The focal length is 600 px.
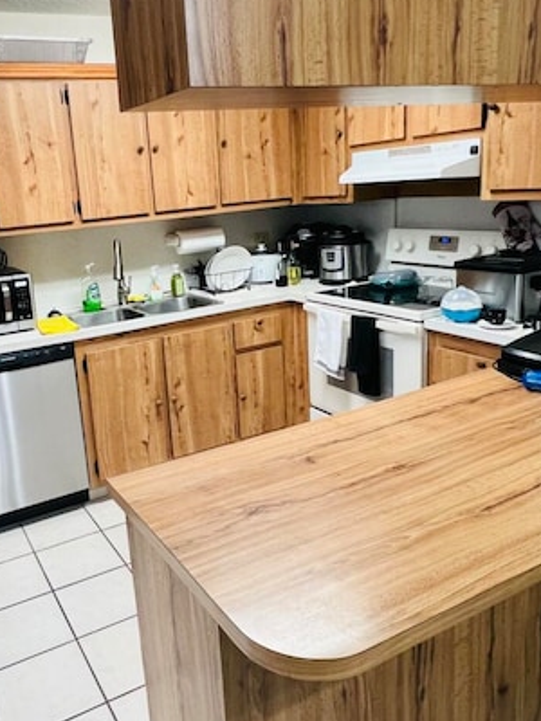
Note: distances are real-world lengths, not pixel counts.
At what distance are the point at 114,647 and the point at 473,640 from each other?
1253 millimetres

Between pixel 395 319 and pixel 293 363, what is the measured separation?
0.80 metres

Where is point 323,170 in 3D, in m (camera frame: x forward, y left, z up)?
(3.41, -0.27, 1.10)

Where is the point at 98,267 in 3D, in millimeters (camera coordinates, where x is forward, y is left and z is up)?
(3285, 1016, 544)

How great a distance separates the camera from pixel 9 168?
2.59m

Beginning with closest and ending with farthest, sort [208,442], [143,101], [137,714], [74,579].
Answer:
[143,101]
[137,714]
[74,579]
[208,442]

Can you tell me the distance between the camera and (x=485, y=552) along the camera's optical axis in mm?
1006

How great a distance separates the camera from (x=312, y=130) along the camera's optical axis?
343 cm

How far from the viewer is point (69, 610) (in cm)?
227

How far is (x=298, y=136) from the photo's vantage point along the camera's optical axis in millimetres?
3523

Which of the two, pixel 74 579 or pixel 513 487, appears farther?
pixel 74 579

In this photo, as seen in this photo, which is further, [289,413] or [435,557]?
[289,413]

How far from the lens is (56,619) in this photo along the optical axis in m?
2.22

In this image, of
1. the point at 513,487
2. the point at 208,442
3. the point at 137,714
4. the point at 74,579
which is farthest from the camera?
the point at 208,442

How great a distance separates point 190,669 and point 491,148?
7.64ft

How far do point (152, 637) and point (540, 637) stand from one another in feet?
3.02

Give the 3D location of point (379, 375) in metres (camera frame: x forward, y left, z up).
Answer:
(3.10, -0.50, -0.06)

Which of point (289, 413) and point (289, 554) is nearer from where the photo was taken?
point (289, 554)

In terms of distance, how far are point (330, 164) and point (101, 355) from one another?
1.66 meters

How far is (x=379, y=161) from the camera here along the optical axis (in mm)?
3031

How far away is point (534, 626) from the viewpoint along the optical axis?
155cm

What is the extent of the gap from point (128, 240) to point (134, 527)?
2468mm

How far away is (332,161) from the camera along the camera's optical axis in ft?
11.0
